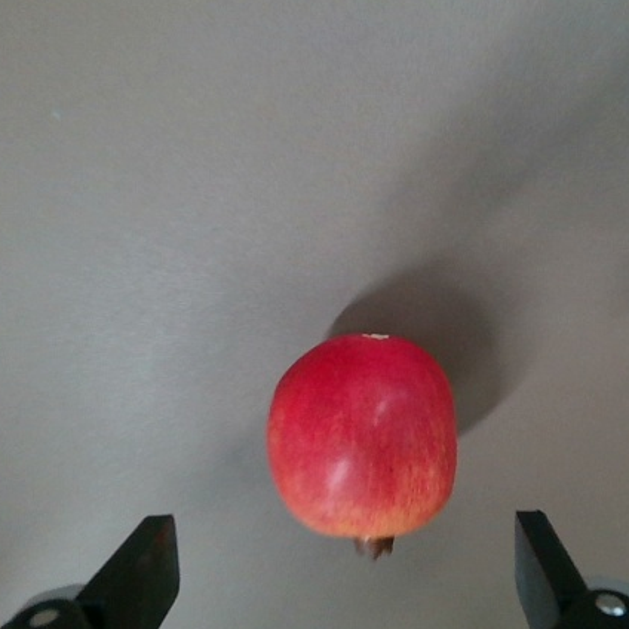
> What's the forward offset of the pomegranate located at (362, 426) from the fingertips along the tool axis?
3.0 cm in the pointing direction.
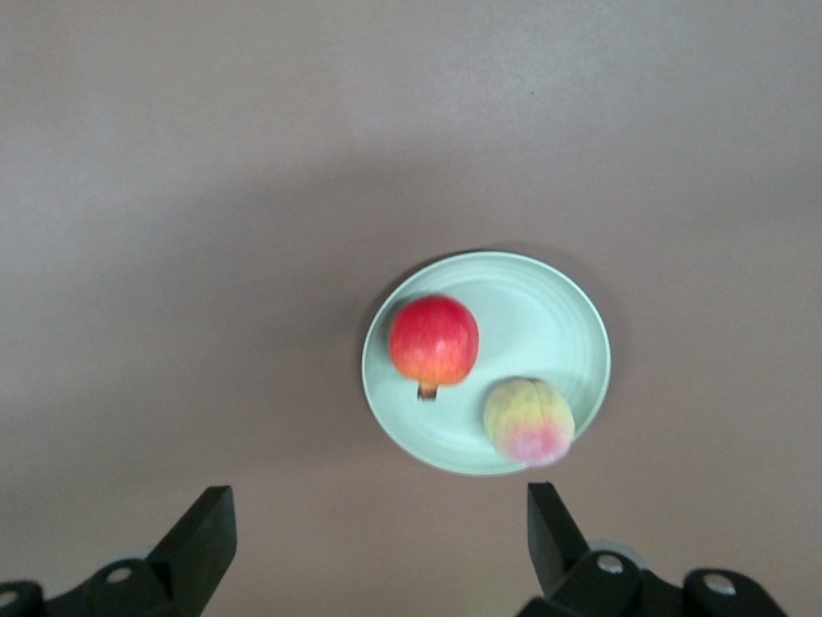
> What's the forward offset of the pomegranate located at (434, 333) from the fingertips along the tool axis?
22.4 cm in the pointing direction.
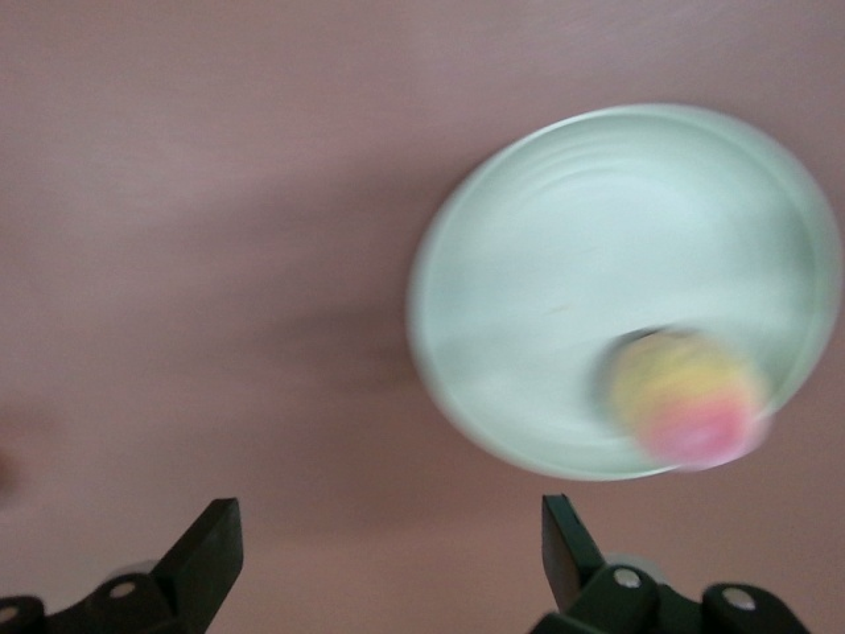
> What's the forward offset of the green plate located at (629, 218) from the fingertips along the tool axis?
13.3 cm in the pointing direction.
